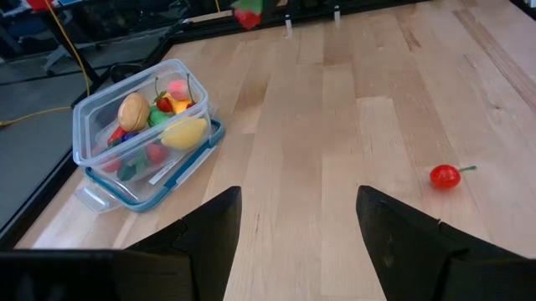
> The small toy cherry at 445,176 or the yellow lemon at 182,135, which one's closer?
the small toy cherry
> What's the physical length of the yellow lemon at 182,135 (millimeters)?
60 mm
